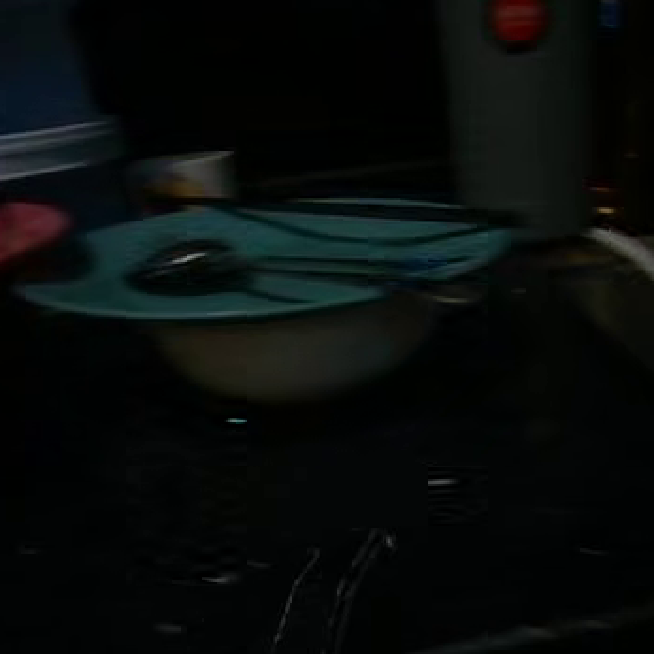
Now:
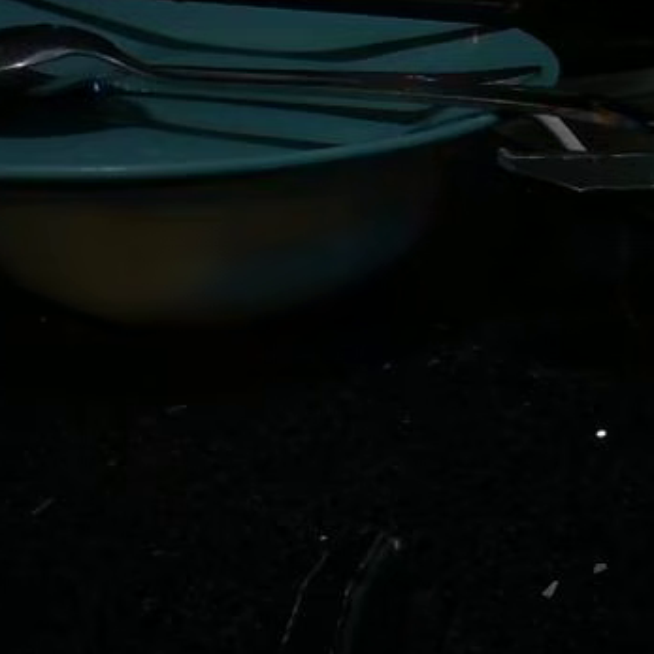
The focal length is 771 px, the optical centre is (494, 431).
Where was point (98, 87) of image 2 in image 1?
[252, 256]
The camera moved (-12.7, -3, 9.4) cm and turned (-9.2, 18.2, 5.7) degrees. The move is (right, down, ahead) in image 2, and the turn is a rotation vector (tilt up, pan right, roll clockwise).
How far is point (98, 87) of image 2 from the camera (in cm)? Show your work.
In image 1: (252, 256)
Lens distortion: small
With the camera's turn undone = (252, 256) rotated by (9.2, -18.2, -5.7) degrees = (-112, 118)
Shift in x = -112 − 98 = -210 px
Pixels from centre = -112 − 494 = -606 px
Depth = (focal length × move right − pixels from centre × move ahead) / shift = (771 × (-12.7) − (-606) × 9.4) / (-210) = (-9791.7 − (-5696.4)) / (-210) = -4095.3 / (-210) = 19.5 cm
